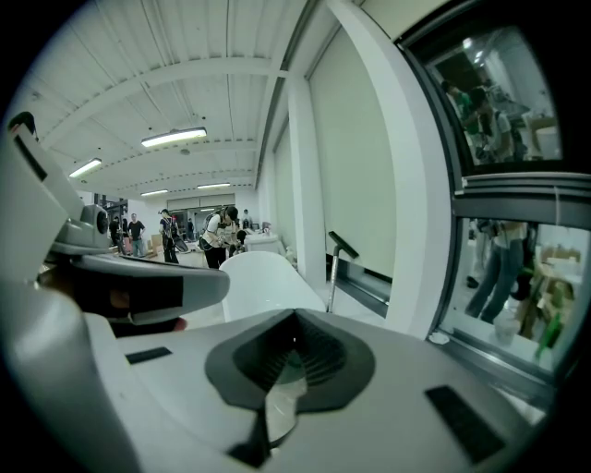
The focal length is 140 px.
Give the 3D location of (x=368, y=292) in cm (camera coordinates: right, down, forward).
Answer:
(52.8, 40.2, 92.2)

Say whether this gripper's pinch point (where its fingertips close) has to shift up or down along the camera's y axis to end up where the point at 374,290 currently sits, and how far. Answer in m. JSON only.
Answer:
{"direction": "down", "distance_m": 0.344}

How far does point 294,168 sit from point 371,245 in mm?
949

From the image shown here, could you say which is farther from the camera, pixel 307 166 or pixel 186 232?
pixel 186 232

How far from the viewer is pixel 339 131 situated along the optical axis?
0.806 metres

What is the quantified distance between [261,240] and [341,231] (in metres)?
1.399

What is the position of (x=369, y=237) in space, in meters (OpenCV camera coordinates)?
(0.399, 0.001, 0.715)

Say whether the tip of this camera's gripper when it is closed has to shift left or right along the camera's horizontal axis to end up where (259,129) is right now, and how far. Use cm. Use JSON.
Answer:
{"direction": "left", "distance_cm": 66.9}

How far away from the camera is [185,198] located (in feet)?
16.726

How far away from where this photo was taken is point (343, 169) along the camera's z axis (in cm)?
84.4

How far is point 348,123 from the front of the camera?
27.82 inches

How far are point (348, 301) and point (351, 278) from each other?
0.314 meters

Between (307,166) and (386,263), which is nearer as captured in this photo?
(386,263)

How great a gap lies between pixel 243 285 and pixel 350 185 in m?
1.360

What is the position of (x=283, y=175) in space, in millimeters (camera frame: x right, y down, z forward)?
(-235, -1059, 2236)

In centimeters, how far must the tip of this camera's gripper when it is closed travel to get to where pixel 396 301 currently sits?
41.4

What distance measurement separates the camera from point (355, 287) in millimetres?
1020

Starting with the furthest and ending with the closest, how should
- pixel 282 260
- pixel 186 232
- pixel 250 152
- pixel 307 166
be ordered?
1. pixel 186 232
2. pixel 250 152
3. pixel 282 260
4. pixel 307 166

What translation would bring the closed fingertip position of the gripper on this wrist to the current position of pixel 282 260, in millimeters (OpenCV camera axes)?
(-158, 196, 1425)

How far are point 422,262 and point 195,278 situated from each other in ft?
1.405

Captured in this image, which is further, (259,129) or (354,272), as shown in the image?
(259,129)

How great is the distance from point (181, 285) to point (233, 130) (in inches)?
132.72

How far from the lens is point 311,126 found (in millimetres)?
1081

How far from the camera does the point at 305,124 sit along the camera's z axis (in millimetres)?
1062

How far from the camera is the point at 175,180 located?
158.09 inches

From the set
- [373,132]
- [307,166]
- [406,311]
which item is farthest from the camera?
[307,166]

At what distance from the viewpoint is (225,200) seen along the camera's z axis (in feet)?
18.213
